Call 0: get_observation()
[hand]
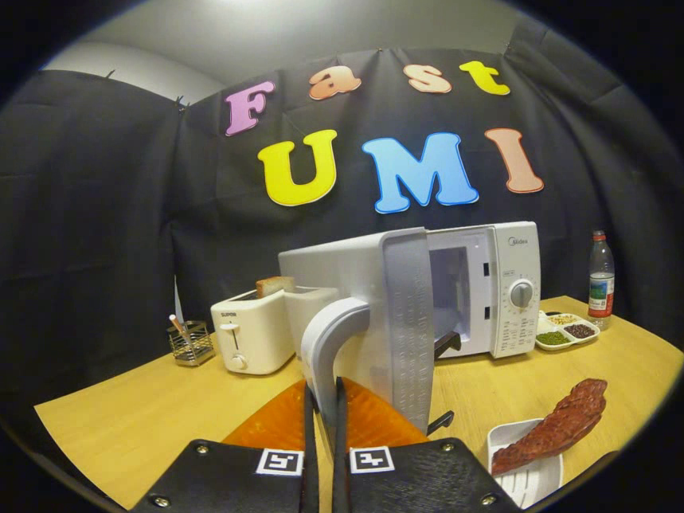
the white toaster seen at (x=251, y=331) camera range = 41.3 centimeters
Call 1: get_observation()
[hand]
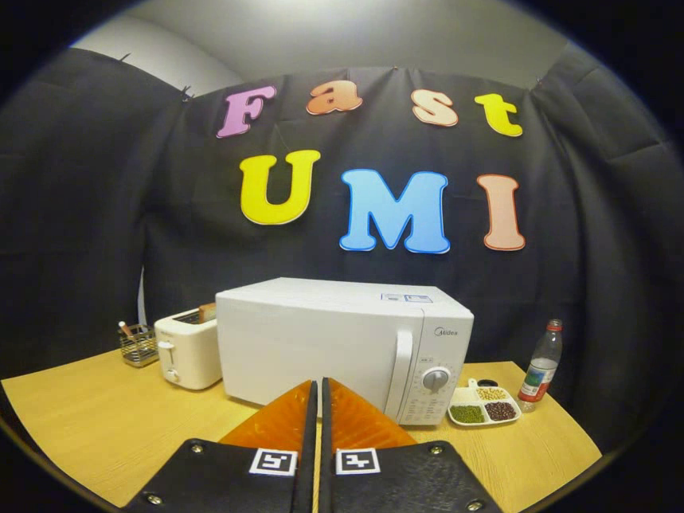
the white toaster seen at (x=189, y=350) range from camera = 38.9 centimeters
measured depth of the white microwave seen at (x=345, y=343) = 33.5 centimeters
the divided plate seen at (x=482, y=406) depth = 35.3 centimeters
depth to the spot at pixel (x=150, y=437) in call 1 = 22.4 centimeters
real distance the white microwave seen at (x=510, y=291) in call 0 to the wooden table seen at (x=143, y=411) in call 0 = 64.5 centimeters
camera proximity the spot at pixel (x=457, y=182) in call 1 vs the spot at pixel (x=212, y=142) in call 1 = the spot at pixel (x=457, y=182) in call 1
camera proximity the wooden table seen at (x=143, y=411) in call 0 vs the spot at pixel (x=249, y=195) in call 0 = the wooden table seen at (x=143, y=411) in call 0
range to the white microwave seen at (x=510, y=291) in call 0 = 31.6 centimeters
